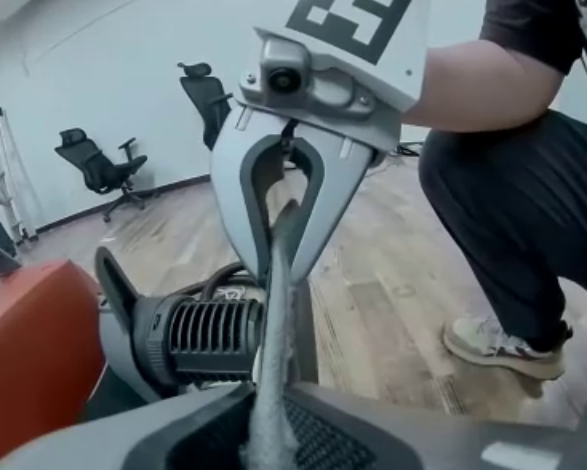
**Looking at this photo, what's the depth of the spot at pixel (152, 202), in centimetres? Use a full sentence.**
Looking through the camera, the spot at pixel (152, 202) is about 230.6 centimetres away.

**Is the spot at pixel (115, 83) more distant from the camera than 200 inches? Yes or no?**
No.

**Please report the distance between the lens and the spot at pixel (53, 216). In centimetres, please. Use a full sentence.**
The spot at pixel (53, 216) sits 251.9 centimetres from the camera.

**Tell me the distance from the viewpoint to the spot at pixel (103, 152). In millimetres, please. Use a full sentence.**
In this image, the depth of the spot at pixel (103, 152) is roughly 2307 millimetres.

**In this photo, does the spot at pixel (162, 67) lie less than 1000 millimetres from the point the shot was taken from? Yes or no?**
No.

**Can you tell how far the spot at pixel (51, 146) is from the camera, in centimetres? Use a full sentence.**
In camera coordinates, the spot at pixel (51, 146) has a depth of 212.8 centimetres.

